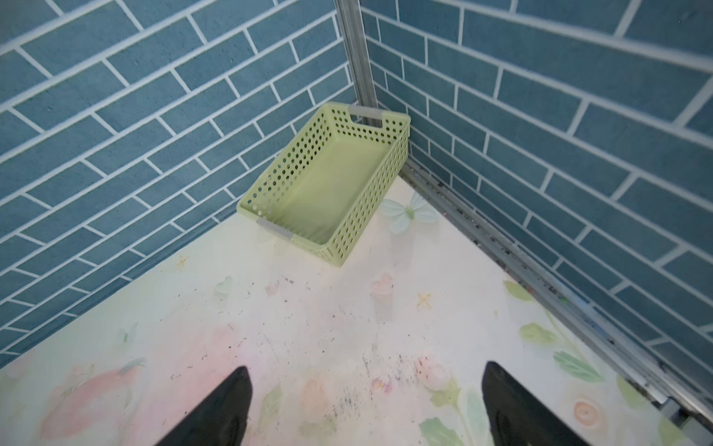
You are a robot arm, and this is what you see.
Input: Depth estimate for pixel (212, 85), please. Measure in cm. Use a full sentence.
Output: Pixel (212, 85) has a depth from the camera of 42.0 centimeters.
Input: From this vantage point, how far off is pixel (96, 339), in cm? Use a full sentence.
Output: In camera coordinates, pixel (96, 339) has a depth of 47.6 centimeters.
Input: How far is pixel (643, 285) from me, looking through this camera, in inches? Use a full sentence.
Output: Relative to the camera, pixel (643, 285) sits at a depth of 10.8 inches.
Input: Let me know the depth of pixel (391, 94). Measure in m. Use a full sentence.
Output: In this image, the depth of pixel (391, 94) is roughly 0.508 meters.
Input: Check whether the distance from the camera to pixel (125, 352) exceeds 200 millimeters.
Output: yes
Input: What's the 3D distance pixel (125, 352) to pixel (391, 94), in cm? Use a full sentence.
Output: distance from pixel (125, 352) to pixel (391, 94) is roughly 67.3 centimeters
